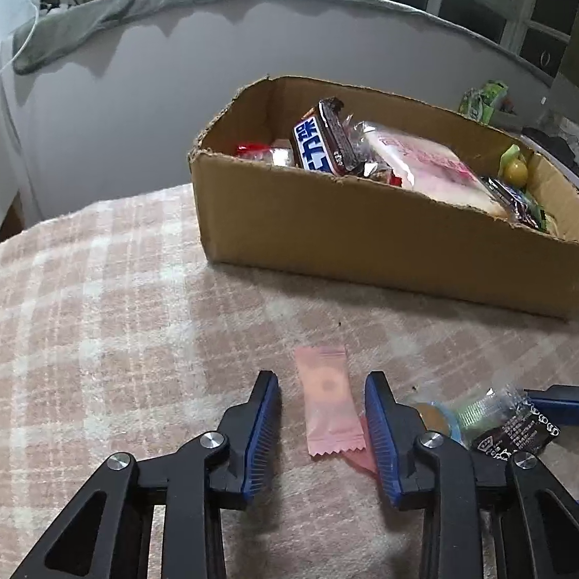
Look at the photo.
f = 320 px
**Could you tell me the width of the pink sachet at (332, 422)? Report lengths in mm.**
19 millimetres

**Give me the depth of the pink sachet at (332, 422). Report lengths in mm.**
115 millimetres

**please estimate depth for the cardboard box
Report lengths in mm.**
135 millimetres

**what is distance between the pink sachet at (332, 422) and the cardboard box at (352, 229)
Report lengths in mm.**
80 millimetres

